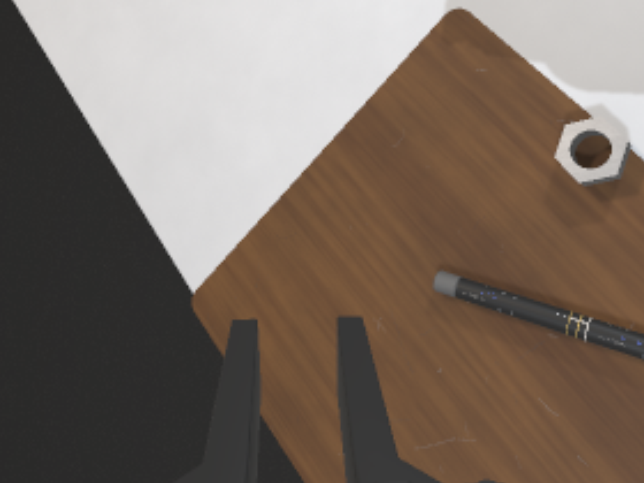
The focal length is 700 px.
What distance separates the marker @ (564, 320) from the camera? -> 38.0 centimeters
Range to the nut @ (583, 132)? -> 37.4 centimeters
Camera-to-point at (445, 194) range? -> 42.6 centimeters
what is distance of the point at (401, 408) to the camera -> 43.6 centimeters
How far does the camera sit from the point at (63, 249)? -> 155.5 centimeters
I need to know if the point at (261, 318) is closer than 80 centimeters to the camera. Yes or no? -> Yes
